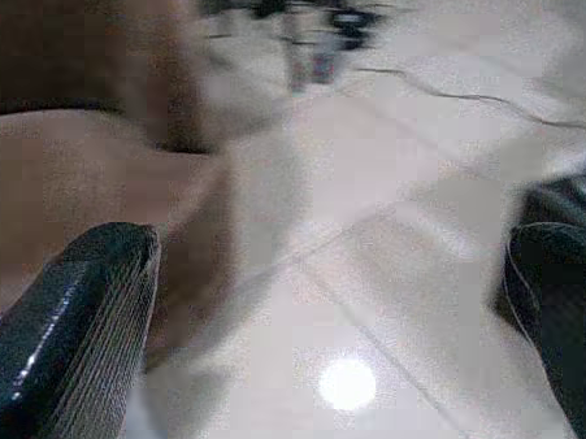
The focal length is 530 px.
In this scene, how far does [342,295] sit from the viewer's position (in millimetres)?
1096

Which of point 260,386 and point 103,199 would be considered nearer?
point 103,199

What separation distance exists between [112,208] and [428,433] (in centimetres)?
62.0

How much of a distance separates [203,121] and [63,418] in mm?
852

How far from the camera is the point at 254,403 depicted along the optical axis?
940mm

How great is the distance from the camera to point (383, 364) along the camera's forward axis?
0.974 m

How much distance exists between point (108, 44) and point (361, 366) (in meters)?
0.727

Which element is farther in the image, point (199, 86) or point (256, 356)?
point (256, 356)

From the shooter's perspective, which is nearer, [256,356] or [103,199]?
[103,199]

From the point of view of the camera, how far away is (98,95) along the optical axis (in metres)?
1.005

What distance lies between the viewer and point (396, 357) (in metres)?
0.980

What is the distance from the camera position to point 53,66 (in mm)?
993

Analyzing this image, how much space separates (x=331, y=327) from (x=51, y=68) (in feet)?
2.412

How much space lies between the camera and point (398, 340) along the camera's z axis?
3.296 feet

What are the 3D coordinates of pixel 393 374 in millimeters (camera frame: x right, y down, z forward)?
(177, 277, 958)

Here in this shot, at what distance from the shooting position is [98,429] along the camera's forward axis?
2.89 inches

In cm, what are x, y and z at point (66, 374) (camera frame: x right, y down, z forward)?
(-2.7, 1.8, 6.2)

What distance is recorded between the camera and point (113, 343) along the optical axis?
0.077 meters

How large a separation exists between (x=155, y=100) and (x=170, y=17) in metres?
0.133

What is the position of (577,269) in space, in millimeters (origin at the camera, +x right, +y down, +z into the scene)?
(43, 8, 80)
